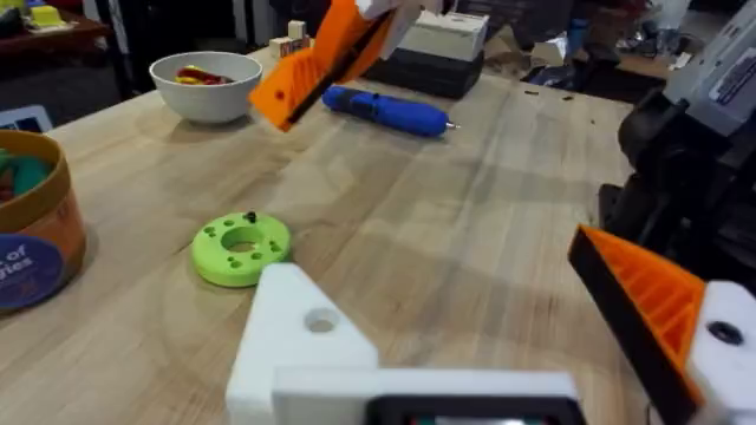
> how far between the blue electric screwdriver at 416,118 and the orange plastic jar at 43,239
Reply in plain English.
Straight line: 46.7 cm.
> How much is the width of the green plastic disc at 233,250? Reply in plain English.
8.6 cm
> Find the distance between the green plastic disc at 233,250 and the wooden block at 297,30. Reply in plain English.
I'd say 66.3 cm.
